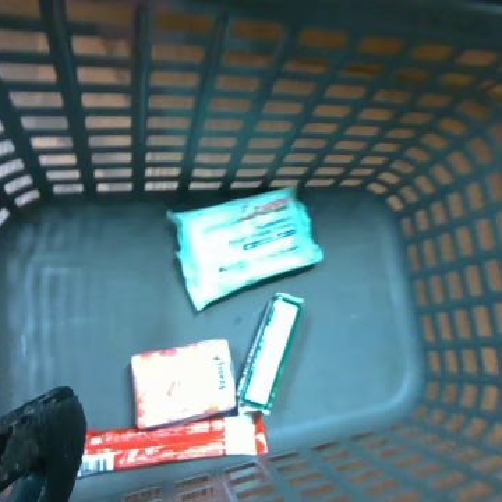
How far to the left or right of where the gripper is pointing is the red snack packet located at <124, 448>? Left: 144 mm
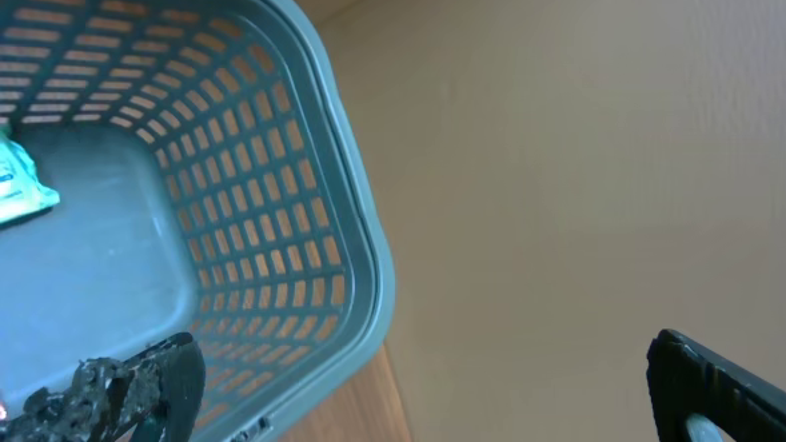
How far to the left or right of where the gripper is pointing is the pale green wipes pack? Left: 331 mm
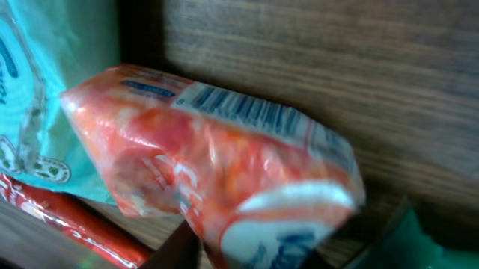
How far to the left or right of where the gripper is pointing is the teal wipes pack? Left: 42 mm
